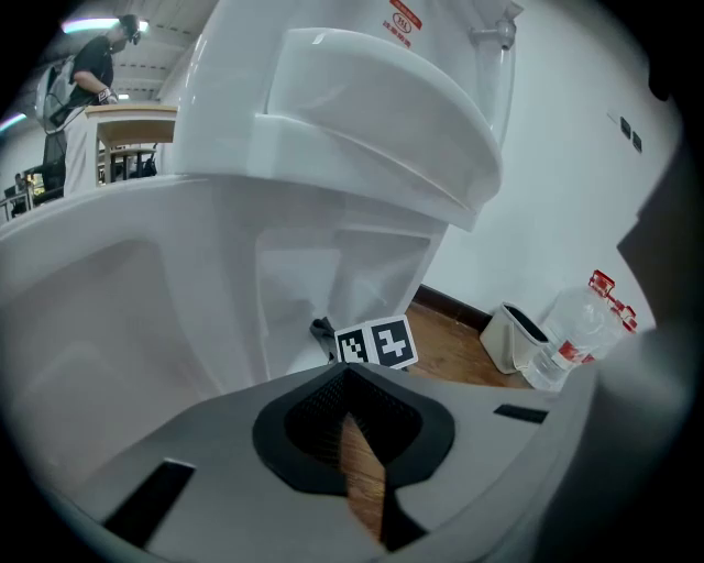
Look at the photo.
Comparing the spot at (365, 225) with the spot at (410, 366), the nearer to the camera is the spot at (365, 225).
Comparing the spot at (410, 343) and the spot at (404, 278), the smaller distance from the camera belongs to the spot at (410, 343).
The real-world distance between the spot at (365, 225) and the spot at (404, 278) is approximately 16.4 centimetres.
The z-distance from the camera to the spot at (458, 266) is 62.9 centimetres.
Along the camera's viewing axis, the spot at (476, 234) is 55.6 centimetres out.
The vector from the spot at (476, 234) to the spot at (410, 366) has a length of 55.6 centimetres.
